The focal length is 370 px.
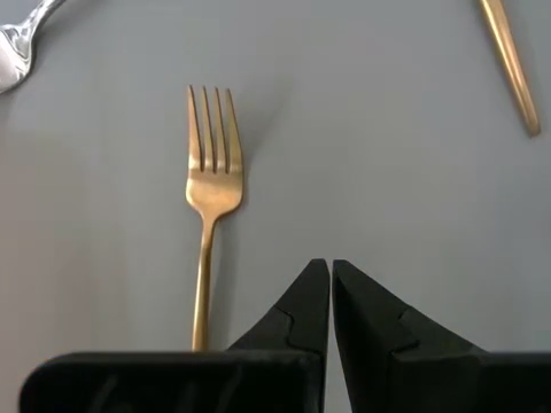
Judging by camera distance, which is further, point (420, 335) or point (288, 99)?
point (288, 99)

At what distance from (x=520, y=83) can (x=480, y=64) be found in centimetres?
1.6

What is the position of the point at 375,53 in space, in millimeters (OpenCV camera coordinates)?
(40, -60, 144)

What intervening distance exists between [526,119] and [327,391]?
135 millimetres

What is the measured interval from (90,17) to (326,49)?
10.1 centimetres

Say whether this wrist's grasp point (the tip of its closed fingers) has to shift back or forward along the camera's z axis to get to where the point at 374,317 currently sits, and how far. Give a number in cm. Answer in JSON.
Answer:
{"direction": "back", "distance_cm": 4.0}

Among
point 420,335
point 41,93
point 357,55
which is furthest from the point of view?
point 41,93

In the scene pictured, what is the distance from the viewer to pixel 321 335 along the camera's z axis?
6.2 cm

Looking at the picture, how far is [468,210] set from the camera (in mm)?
142

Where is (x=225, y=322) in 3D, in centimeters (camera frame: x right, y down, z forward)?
(-2.1, 5.0, 16.0)

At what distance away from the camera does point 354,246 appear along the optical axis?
150 mm

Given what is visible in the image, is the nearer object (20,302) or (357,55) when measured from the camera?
(357,55)

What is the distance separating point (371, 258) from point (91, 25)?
0.503 feet

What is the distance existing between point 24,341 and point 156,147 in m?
0.110

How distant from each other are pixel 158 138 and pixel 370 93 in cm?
8.9

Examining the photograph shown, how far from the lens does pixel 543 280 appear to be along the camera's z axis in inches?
5.47

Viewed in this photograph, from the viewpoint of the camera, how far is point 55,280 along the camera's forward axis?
6.77 inches

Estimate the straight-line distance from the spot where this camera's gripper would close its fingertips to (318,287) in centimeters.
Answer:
2.6

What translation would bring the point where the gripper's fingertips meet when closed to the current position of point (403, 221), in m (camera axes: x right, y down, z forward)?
(0.035, -0.014, 0.038)

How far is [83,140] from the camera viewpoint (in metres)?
0.166

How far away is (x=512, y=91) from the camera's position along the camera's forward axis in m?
0.137

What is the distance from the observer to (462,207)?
0.142 meters

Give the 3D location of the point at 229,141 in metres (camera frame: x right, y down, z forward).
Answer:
(-0.019, -0.027, 0.155)

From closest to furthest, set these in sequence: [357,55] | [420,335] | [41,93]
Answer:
[420,335]
[357,55]
[41,93]

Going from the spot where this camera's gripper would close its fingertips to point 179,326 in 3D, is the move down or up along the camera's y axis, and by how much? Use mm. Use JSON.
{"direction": "down", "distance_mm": 32}

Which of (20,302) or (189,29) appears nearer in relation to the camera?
(189,29)

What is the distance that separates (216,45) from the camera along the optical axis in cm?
15.4
